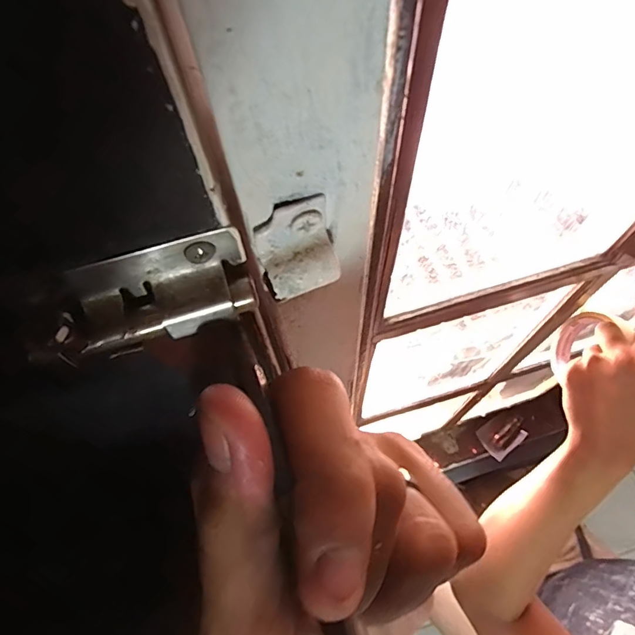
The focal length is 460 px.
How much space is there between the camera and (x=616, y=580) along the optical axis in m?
0.780

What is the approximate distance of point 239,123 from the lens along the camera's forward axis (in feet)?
0.231

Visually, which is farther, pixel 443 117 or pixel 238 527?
pixel 443 117

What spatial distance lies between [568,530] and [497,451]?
716 millimetres

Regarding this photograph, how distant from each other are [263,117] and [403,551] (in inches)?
3.81

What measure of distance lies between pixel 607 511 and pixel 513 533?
138.7 cm

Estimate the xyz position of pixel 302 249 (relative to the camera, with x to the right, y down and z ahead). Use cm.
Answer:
(-0.3, -1.5, 10.0)

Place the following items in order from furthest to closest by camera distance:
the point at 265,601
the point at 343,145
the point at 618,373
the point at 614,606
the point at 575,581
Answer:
1. the point at 575,581
2. the point at 614,606
3. the point at 618,373
4. the point at 265,601
5. the point at 343,145

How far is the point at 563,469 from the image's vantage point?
462 mm

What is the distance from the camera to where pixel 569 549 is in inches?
42.34

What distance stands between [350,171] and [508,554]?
22.08 inches

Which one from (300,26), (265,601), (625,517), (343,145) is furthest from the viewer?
(625,517)

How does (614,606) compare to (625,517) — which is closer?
(614,606)

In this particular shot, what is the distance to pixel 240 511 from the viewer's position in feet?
0.317

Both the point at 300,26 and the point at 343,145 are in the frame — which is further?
the point at 343,145

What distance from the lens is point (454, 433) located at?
1.132m

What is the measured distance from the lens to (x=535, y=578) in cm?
51.2

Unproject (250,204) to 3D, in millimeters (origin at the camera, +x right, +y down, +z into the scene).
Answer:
(-13, -22, 88)

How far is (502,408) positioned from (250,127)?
3.845 ft

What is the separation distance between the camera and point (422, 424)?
3.639ft

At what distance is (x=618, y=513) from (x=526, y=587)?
1333 millimetres

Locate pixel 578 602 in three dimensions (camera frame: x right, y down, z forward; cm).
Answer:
(44.4, 48.4, 77.8)

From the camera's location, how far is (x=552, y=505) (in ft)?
1.545
